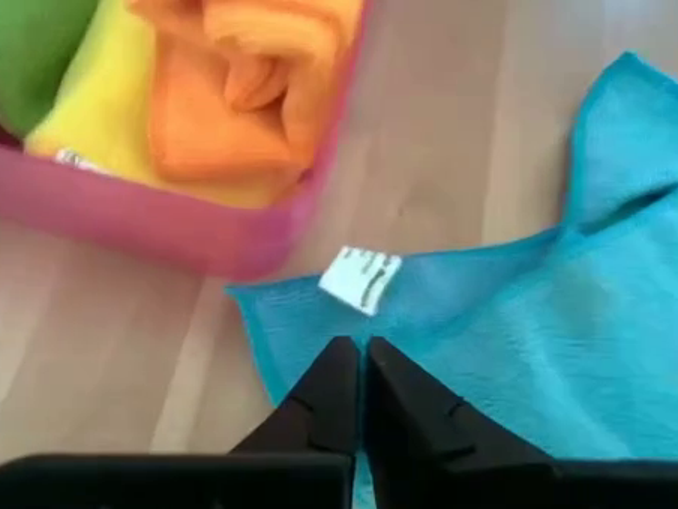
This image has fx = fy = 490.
> Check whether the width of the white tag at (354, 280) is under 1.6 inches. True or false?
true
> what depth is the teal towel at (602, 328) at
[inches] Just the number.
6
